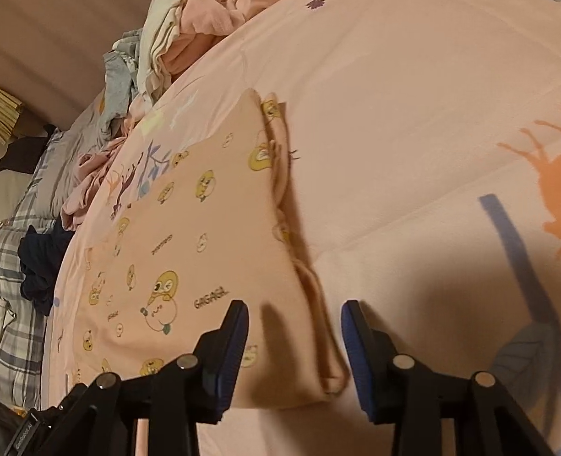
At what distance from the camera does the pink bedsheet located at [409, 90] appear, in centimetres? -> It's about 14.7cm away.
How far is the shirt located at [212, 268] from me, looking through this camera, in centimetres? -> It's roughly 16.8cm from the lens.
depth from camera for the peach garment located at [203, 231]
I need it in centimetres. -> Approximately 18.8cm.
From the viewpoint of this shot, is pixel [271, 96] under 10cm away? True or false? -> false
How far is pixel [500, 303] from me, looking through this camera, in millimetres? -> The camera is 80mm from pixel [500, 303].
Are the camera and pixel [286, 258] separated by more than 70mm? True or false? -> true
